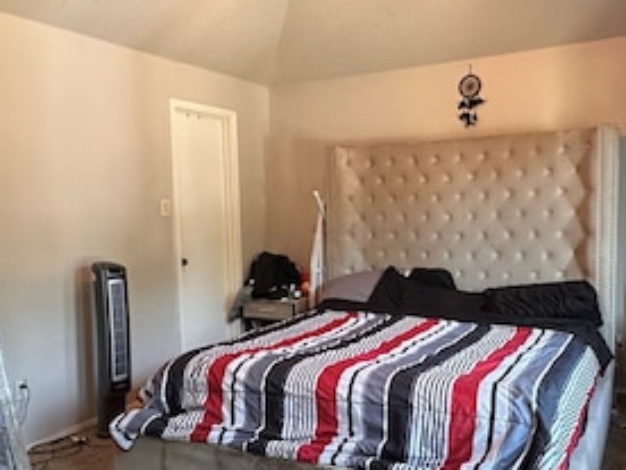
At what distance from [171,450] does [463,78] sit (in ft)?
10.9

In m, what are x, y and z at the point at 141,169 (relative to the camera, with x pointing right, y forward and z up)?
(-1.16, 4.42, 0.44)

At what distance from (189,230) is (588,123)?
3.03 metres

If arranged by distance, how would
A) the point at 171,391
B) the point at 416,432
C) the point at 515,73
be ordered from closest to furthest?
the point at 416,432 → the point at 171,391 → the point at 515,73

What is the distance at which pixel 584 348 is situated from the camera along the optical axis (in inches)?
123

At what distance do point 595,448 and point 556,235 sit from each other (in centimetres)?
184

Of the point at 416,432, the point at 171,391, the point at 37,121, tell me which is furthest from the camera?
the point at 37,121

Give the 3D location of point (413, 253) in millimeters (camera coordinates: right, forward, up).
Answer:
(773, 4643, -146)

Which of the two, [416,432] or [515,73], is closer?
[416,432]

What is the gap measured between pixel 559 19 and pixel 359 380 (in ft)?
9.69

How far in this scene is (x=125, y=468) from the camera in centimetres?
304

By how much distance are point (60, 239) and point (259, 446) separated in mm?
2052

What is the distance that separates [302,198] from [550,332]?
2.67m

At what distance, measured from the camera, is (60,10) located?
3.77 metres

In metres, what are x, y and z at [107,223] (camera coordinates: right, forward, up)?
(-1.33, 4.21, 0.06)

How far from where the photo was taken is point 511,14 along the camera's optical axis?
4175mm

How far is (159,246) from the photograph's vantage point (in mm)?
4570

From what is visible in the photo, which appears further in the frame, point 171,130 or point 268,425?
point 171,130

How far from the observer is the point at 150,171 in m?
4.50

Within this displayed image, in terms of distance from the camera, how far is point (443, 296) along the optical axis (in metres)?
4.16

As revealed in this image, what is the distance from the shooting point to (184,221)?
483 cm

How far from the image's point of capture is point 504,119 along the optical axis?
454cm

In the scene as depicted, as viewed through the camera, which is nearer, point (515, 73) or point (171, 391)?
point (171, 391)
